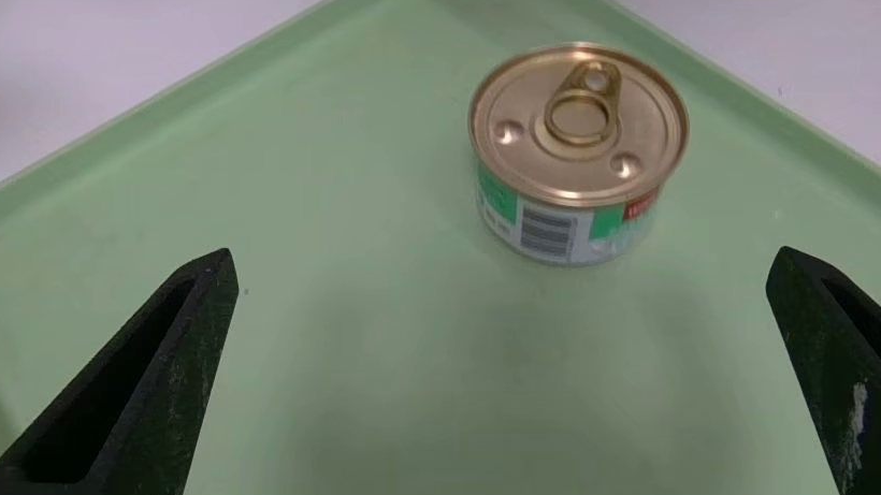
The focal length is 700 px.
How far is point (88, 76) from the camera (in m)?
0.292
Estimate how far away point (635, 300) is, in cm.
22.2
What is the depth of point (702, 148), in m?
0.251
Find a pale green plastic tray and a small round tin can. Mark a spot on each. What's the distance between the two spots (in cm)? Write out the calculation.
Pale green plastic tray: pixel (513, 485), depth ≈ 19.4 cm
Small round tin can: pixel (579, 115), depth ≈ 21.8 cm
Difference across the image ≈ 11.2 cm
Depth difference = 21.8 - 19.4 = 2.4 cm
Total distance = √(difference across the image² + depth difference²) = √(11.2² + 2.4²) = 11.5 cm
